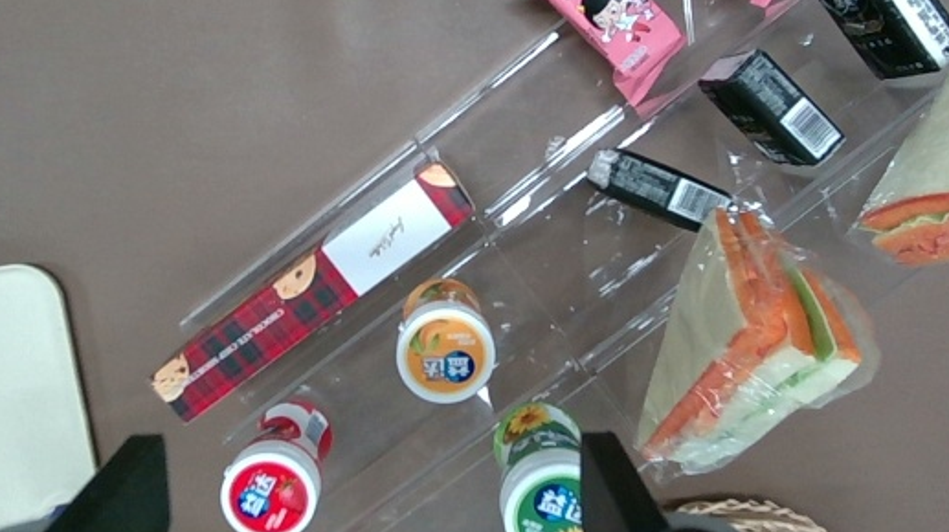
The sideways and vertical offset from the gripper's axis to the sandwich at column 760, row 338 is 6.3 inches to the right and 1.2 inches down.
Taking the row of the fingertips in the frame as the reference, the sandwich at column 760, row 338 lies above it.
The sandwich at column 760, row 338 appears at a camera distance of 12.4 inches.
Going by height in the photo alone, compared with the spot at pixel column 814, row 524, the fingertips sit higher.
